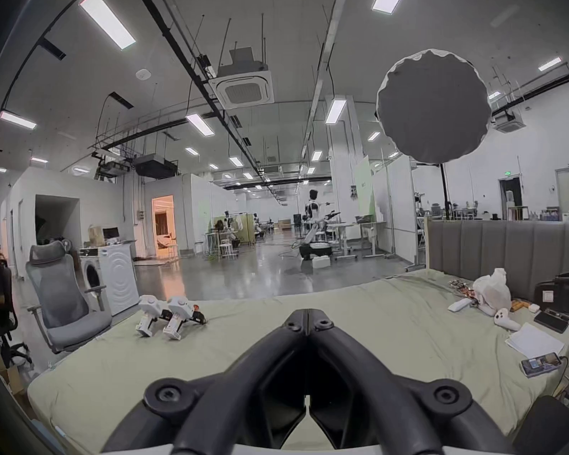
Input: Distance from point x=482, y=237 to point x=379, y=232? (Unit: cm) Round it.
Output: 367 centimeters
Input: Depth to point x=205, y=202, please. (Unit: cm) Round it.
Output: 731 centimeters
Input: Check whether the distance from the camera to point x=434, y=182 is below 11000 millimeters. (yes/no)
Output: yes
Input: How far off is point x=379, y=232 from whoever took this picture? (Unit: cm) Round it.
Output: 417 centimeters
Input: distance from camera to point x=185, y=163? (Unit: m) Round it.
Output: 7.20 meters
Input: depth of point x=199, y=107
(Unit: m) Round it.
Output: 4.88 meters
